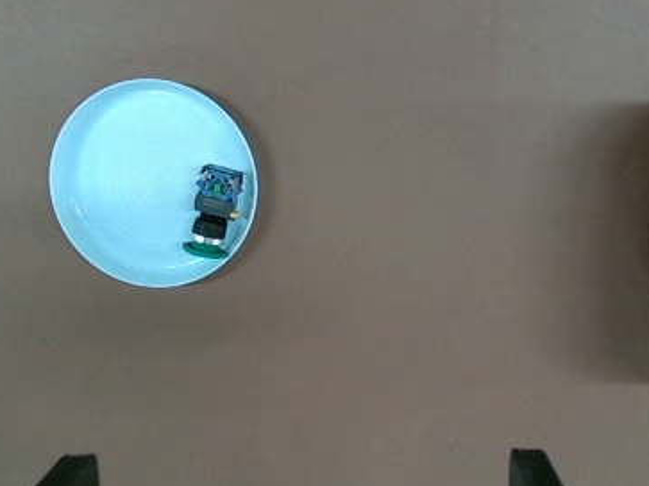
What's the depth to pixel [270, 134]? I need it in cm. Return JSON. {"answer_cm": 60}
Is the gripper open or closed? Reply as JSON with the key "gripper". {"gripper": "open"}
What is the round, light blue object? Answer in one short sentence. It is a plate.
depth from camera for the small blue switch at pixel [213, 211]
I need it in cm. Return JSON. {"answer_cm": 59}
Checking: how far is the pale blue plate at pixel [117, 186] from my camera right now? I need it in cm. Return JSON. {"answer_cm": 62}
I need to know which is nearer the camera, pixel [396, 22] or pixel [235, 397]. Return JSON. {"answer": "pixel [396, 22]"}
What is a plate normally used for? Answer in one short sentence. A plate is normally used for holding or serving food.
